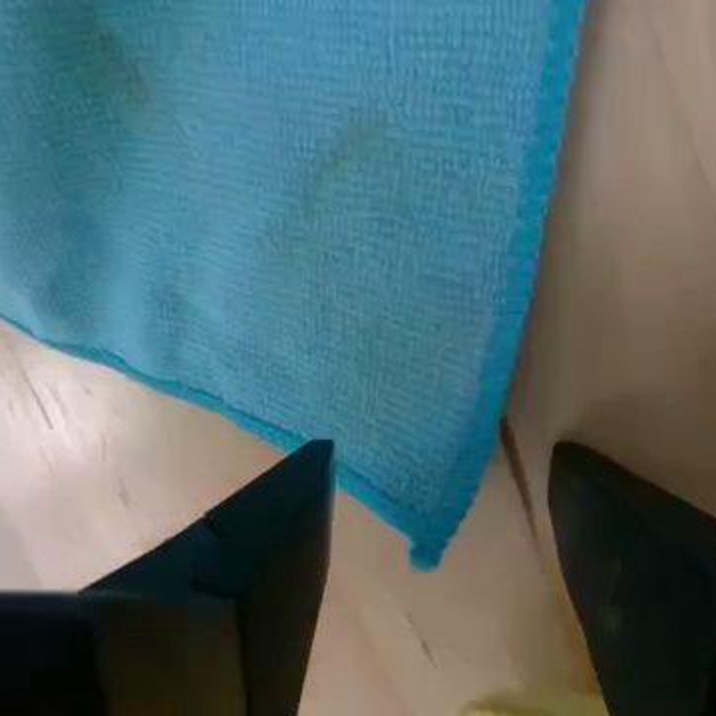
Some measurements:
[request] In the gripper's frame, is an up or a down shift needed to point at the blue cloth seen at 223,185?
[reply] Go up.
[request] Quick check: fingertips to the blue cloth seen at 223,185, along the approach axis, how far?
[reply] 25mm ahead.
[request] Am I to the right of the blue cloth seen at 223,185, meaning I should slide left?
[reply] yes
